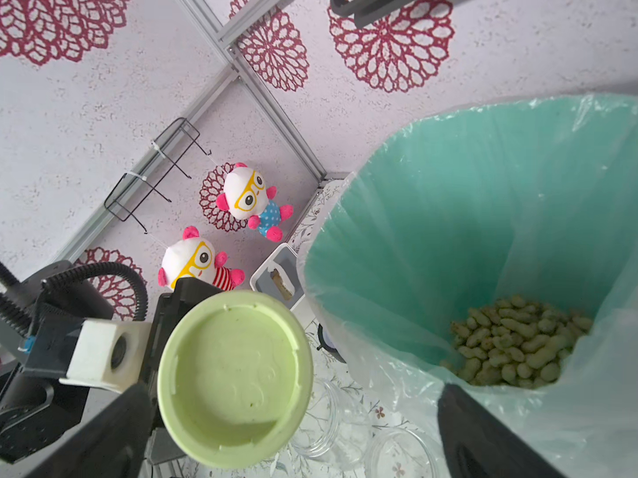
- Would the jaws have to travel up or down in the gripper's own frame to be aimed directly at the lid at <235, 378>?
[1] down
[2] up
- 1
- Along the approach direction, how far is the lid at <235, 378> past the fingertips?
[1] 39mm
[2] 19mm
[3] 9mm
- 1
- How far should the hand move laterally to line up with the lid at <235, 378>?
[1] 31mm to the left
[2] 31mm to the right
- 1
